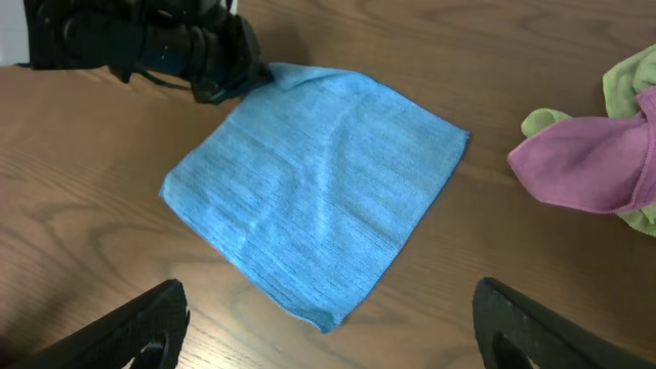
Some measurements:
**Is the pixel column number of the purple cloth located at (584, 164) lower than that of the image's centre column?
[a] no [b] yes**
a

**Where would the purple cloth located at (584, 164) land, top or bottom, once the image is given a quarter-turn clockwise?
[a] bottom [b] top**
a

